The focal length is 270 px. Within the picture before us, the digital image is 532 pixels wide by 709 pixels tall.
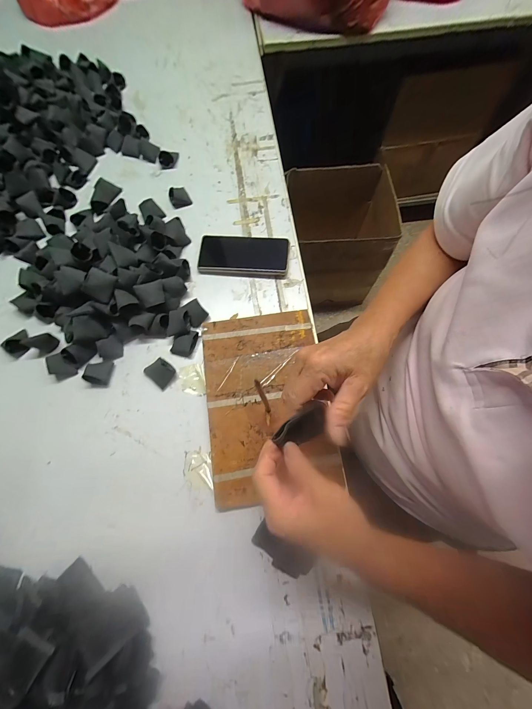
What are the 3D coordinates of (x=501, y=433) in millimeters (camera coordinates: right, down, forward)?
(173, 58, 196)

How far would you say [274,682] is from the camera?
0.311 metres

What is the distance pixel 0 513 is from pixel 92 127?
0.730 m

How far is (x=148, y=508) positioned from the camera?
1.216 feet

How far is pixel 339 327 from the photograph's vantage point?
536mm

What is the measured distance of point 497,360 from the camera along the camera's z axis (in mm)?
203

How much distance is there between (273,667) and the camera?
315mm

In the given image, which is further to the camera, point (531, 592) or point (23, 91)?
point (23, 91)

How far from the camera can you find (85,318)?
40.5 centimetres

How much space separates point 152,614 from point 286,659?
0.556 ft

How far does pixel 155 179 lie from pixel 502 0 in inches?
39.90

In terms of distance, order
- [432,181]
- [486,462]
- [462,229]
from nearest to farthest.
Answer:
[486,462] → [462,229] → [432,181]

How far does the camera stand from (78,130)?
0.552 meters

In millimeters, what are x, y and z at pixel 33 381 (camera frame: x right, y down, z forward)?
(-383, 44, 439)

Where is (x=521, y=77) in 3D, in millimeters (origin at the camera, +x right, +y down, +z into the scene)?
(841, -914, 880)

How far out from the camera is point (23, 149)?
549 millimetres

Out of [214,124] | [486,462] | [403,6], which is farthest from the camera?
[403,6]

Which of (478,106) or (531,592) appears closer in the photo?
(531,592)

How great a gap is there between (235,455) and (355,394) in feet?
0.724

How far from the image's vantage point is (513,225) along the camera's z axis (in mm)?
191

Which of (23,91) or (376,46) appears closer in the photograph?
(23,91)

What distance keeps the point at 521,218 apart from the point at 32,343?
0.605 m

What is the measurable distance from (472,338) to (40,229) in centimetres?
71.4
